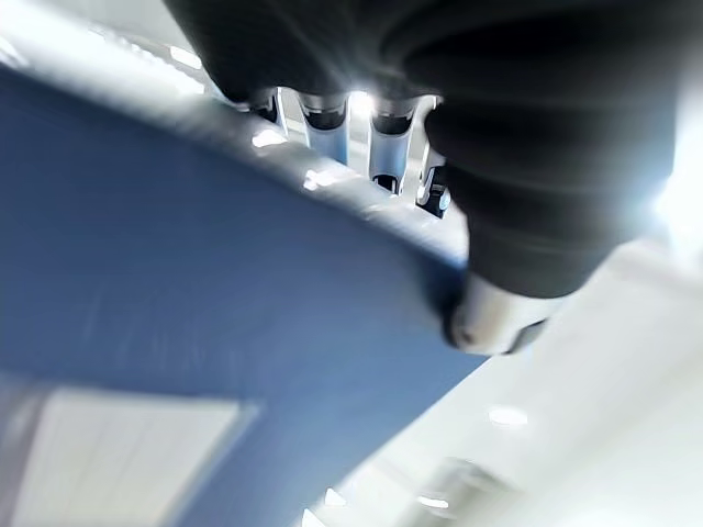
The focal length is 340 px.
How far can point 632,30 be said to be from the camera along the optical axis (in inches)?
1.53

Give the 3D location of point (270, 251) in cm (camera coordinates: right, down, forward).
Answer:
(-2.1, -0.7, 8.1)

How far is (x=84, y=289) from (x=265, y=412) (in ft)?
0.196

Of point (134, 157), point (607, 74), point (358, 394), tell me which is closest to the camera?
point (607, 74)

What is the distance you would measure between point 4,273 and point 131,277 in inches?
0.82

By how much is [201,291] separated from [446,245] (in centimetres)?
6.7

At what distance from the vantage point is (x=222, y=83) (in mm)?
83

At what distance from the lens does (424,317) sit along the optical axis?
0.108m

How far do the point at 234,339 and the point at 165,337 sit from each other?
1.6cm

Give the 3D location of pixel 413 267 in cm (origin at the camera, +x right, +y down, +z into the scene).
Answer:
(1.4, -0.4, 8.8)

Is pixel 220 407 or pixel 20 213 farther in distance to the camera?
pixel 220 407

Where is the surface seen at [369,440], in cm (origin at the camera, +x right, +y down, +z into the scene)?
(0.4, 6.5, 14.1)

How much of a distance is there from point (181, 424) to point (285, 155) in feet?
0.263

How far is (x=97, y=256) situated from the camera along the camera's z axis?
71 millimetres

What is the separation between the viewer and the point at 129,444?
0.097m

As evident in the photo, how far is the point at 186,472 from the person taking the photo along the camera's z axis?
11.3cm

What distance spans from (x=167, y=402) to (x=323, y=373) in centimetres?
4.3

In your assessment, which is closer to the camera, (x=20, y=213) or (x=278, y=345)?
(x=20, y=213)

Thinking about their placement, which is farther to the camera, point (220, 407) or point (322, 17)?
point (220, 407)

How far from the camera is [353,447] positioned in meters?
0.140

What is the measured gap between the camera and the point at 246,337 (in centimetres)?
9.1

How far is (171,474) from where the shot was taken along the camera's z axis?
0.112 m

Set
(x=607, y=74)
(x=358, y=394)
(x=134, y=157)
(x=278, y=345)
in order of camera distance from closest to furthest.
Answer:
1. (x=607, y=74)
2. (x=134, y=157)
3. (x=278, y=345)
4. (x=358, y=394)
